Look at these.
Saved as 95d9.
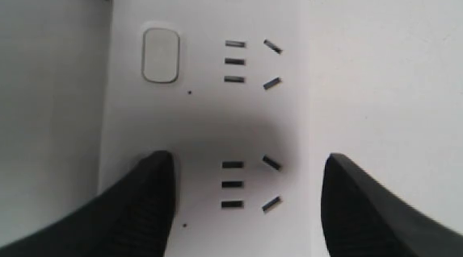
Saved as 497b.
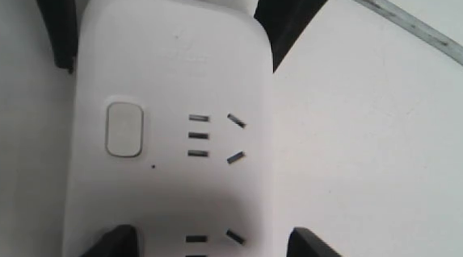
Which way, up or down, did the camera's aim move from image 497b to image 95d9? down
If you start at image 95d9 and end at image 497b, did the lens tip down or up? up
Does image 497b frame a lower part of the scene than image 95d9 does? no
